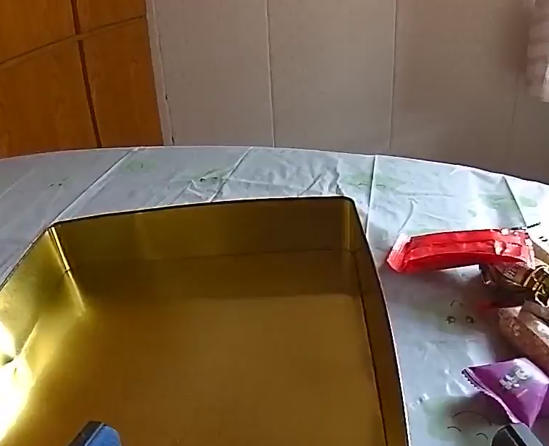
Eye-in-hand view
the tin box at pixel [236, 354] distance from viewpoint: 29 cm
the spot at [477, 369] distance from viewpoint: 24 cm
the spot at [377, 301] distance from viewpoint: 25 cm
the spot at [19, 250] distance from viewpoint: 43 cm
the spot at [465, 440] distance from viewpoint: 21 cm
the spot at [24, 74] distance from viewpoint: 89 cm
